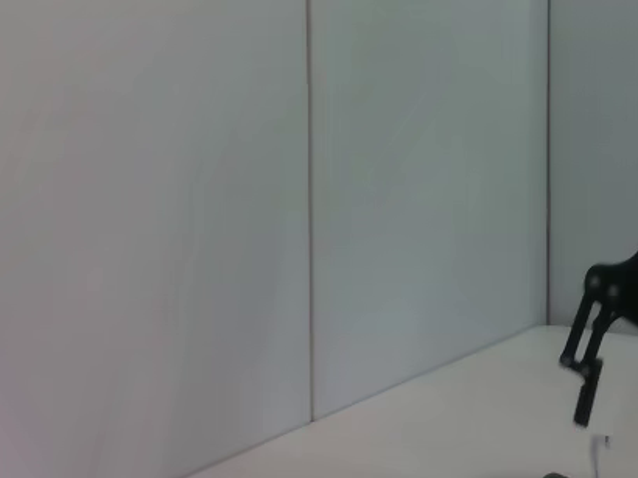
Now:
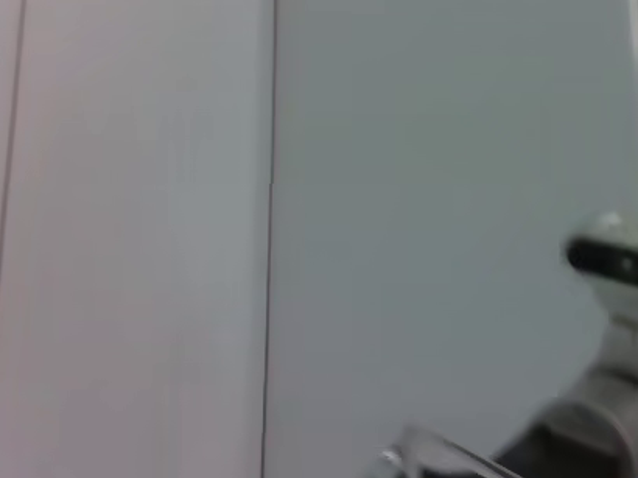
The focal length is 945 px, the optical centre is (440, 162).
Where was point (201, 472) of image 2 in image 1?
[494, 71]
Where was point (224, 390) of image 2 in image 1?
[511, 1]
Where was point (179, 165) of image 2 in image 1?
out of view
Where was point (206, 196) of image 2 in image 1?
out of view
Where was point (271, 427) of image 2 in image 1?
[556, 42]
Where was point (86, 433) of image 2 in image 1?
[393, 19]
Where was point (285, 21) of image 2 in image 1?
out of view
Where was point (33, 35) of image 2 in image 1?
out of view
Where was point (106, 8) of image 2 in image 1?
out of view
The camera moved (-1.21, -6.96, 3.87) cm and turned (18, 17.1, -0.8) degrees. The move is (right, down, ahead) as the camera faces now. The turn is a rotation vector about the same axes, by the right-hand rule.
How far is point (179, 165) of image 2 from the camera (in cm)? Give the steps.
Same point in image 1: out of view, so can't triangulate
Depth by eye ≈ 78.8 cm
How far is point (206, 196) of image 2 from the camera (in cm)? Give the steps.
Same point in image 1: out of view, so can't triangulate
Depth by eye ≈ 82.6 cm
